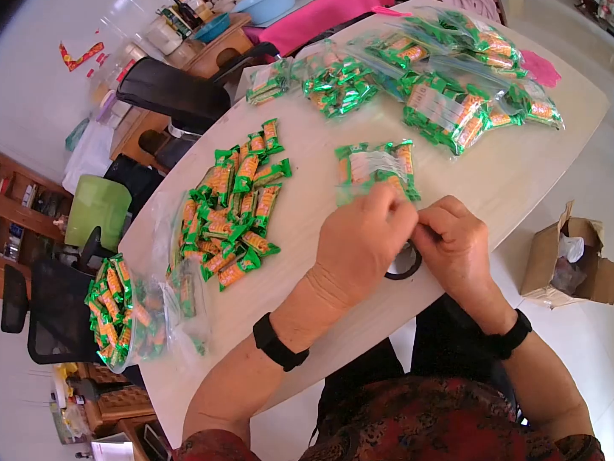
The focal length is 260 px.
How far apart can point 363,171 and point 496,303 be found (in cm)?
22.0

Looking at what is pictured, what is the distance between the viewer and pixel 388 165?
1.002ft

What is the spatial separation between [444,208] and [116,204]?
1663 mm

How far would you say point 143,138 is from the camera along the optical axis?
0.997 metres

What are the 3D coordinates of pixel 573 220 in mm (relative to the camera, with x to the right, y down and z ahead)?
(785, -53, 465)

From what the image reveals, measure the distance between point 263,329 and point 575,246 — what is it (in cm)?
79.5

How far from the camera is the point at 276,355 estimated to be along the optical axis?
23.8 cm

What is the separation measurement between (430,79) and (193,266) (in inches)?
18.59

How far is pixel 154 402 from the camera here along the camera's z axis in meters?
0.402

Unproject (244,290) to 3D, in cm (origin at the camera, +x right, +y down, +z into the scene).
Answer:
(-9.6, 8.9, 38.2)

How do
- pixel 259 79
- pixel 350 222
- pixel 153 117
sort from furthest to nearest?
pixel 153 117 > pixel 259 79 > pixel 350 222

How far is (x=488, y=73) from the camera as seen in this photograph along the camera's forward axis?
0.258 meters

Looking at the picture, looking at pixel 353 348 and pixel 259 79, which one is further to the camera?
pixel 259 79

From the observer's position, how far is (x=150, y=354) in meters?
0.397

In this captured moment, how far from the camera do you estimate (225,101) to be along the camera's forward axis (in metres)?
0.921

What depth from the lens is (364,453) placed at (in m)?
0.204

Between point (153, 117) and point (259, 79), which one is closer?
point (259, 79)

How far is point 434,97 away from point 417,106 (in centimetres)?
3.3

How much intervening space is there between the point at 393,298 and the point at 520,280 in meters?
0.817

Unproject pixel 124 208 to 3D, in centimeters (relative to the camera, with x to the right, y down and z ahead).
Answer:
(-113.5, -15.5, 131.6)

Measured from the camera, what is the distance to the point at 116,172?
1307 mm

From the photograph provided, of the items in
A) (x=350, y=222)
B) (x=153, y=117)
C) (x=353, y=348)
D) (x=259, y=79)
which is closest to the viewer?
(x=350, y=222)
